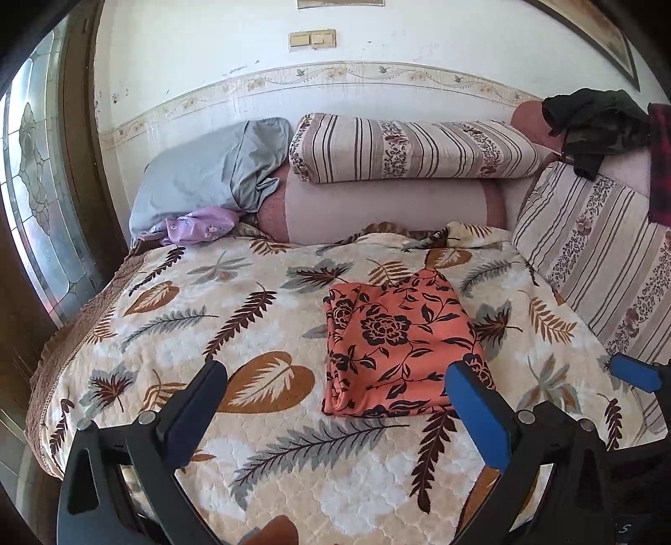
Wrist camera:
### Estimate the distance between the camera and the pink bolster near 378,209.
698 mm

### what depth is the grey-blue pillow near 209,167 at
717 mm

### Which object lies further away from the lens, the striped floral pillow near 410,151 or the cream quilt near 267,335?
The striped floral pillow

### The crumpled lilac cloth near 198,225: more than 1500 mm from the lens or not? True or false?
False

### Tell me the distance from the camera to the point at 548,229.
515 mm

